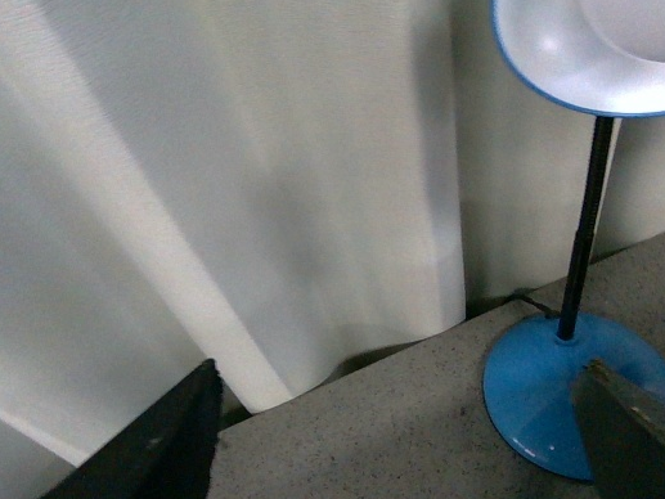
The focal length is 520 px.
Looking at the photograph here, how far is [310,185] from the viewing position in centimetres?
35.7

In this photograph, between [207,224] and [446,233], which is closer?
[207,224]

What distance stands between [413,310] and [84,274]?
256 millimetres

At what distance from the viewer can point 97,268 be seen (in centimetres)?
32.4

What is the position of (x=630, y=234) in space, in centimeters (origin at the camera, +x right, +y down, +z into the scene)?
(29.1, -1.4, 48.9)

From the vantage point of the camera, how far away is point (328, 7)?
0.848ft

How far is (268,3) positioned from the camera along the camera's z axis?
0.852ft

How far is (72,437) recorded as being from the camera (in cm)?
37.7

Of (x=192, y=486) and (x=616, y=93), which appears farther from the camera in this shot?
(x=616, y=93)

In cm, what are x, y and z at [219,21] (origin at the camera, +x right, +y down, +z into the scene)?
(-5.6, -11.2, 25.8)

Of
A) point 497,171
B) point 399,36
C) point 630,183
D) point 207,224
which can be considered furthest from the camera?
point 630,183

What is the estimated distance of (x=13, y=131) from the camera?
24.8 cm

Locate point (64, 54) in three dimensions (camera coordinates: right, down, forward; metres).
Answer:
(-0.108, -0.078, 0.212)

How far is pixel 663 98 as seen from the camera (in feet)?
0.599

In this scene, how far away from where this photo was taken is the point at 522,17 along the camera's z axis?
0.166 m

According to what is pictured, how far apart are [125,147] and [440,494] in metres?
0.310

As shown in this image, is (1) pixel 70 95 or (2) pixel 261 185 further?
(2) pixel 261 185

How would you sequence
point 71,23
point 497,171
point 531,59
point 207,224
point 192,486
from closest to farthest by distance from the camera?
point 192,486
point 531,59
point 71,23
point 207,224
point 497,171

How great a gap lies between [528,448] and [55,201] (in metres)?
0.350

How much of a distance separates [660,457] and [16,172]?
297mm

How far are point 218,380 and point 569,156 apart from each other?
34.8 cm

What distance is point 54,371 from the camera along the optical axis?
346mm

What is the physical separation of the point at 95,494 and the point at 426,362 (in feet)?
1.325
